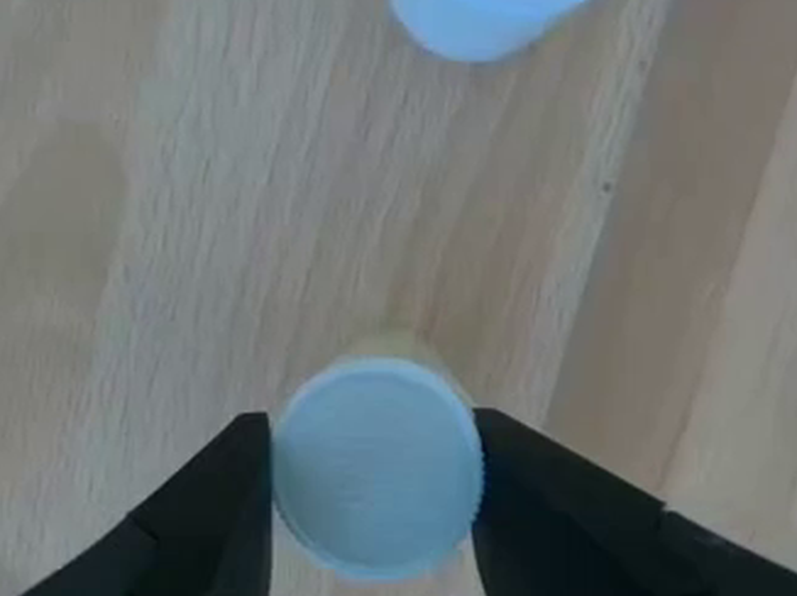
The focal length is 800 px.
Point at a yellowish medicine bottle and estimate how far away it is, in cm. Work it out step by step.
Location: (367, 467)
Edges: (294, 536), (468, 397)
Apparent span = sqrt((468 - 294)^2 + (536 - 397)^2) = 223 px
True span: about 2.8 cm
Distance = focal length * true span / apparent span = 800 * 2.8 / 223 = 10.0 cm
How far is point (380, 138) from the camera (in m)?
0.155
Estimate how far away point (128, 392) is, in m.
0.164
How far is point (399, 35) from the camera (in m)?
0.153
